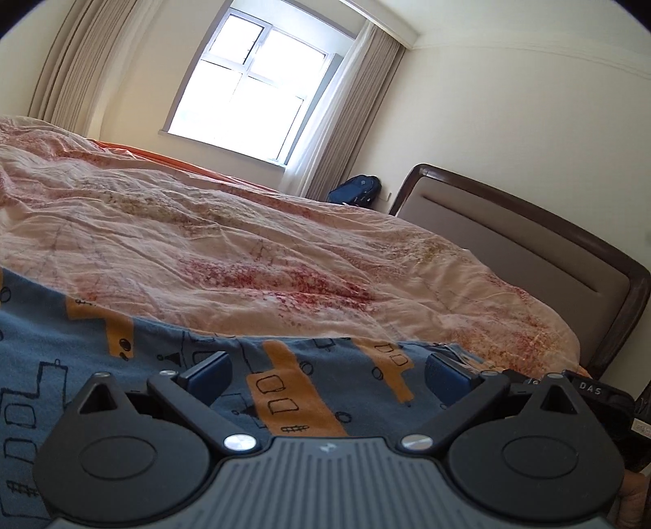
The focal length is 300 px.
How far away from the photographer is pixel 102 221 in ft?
0.789

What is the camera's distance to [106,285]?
6.66 inches

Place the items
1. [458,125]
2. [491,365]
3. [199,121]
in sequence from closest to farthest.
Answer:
[491,365], [458,125], [199,121]

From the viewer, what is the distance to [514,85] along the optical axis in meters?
1.493

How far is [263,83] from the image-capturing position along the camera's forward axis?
9.303 feet

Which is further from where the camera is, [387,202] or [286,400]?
[387,202]

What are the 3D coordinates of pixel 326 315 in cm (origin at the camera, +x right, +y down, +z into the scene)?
(-0.3, 3.2, 29.1)

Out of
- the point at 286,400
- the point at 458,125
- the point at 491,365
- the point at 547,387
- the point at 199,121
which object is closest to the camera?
the point at 547,387

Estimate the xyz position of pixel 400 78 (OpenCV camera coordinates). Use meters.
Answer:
(0.737, -2.090, 2.527)

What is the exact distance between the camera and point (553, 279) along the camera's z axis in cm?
115.7

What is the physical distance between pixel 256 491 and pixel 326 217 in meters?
0.660

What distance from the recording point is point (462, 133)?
6.141ft

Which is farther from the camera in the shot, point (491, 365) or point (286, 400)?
point (491, 365)

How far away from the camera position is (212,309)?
0.708 feet

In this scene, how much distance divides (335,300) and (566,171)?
5.683ft

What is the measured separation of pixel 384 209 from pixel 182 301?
2.450 metres

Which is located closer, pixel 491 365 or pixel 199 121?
pixel 491 365

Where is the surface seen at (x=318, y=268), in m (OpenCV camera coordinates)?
(-0.014, -0.019, 0.413)

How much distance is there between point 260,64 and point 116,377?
365.8 cm

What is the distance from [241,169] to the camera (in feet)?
8.690

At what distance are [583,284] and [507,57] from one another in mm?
1805

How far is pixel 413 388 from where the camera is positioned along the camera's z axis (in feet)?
0.699

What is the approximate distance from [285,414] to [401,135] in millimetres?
2762
